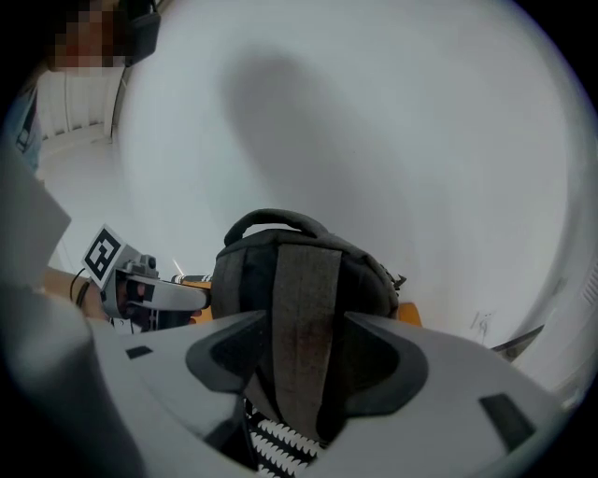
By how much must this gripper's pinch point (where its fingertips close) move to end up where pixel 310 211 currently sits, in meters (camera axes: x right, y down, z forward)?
(0.030, -0.116, 0.183)

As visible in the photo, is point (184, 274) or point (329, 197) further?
point (184, 274)

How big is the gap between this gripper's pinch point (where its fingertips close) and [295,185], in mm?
242

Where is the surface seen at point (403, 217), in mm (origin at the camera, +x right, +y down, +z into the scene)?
(193, -44, 227)

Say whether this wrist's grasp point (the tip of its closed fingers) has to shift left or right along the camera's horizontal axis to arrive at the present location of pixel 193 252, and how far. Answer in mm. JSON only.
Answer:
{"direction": "left", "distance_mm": 498}

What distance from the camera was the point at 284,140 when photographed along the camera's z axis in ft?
0.809

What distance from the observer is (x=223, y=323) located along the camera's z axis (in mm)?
64

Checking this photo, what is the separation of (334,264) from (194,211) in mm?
563

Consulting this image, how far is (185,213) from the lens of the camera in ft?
1.603

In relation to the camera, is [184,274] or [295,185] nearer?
[295,185]

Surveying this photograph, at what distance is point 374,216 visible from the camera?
247mm

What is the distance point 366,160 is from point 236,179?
0.299 meters

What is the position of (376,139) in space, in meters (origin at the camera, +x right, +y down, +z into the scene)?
(0.129, -0.172, 0.190)

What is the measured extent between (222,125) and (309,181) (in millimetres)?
282

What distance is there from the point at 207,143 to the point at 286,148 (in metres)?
0.260

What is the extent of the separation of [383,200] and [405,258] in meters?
0.132

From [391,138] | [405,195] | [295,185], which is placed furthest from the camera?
[295,185]

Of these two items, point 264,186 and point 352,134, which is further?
point 264,186

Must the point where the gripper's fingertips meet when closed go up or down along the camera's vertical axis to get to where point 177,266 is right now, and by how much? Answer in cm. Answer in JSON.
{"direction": "down", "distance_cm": 11.7}

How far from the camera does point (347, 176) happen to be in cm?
23.6

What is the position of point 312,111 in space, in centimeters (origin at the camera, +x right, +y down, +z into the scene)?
(2.4, -23.9, 20.5)

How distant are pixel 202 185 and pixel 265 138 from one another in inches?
10.86

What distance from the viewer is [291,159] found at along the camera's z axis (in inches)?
10.20

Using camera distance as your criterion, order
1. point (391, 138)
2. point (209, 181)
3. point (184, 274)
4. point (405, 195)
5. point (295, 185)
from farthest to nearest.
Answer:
1. point (184, 274)
2. point (209, 181)
3. point (295, 185)
4. point (405, 195)
5. point (391, 138)

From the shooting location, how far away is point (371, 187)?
228mm

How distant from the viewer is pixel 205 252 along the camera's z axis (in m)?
0.539

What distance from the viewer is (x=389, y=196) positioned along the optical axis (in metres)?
0.222
